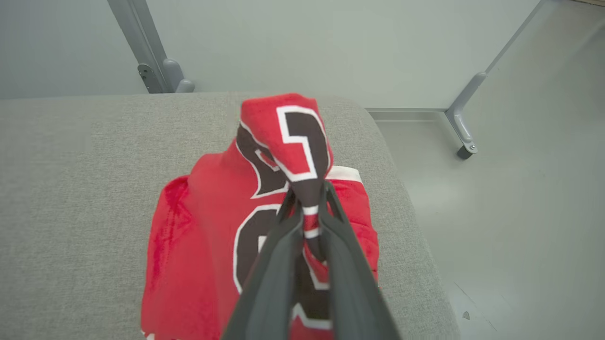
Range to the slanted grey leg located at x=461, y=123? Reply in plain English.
Somewhere near 34.7 in.

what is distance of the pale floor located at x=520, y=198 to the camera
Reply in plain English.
28.7 in.

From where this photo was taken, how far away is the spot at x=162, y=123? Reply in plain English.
It's about 12.9 in away.

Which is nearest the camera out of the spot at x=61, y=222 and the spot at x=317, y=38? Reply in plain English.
The nearer one is the spot at x=61, y=222.

